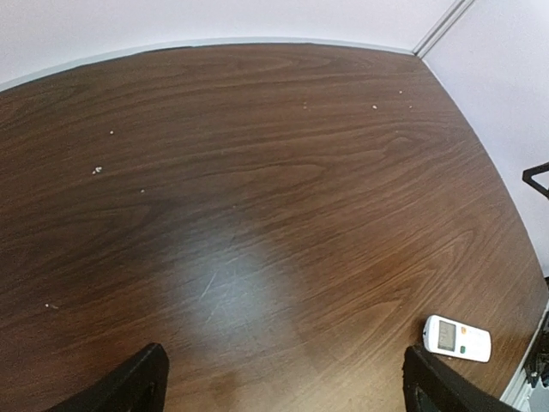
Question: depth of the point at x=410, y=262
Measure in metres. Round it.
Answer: 0.34 metres.

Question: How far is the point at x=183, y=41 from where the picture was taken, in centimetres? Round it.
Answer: 37 centimetres.

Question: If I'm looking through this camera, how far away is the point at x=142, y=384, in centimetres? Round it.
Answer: 7 centimetres.

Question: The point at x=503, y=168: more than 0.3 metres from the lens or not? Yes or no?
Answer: Yes.

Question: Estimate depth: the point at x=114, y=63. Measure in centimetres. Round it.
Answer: 30 centimetres.

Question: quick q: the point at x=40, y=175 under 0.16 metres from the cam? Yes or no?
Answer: No.

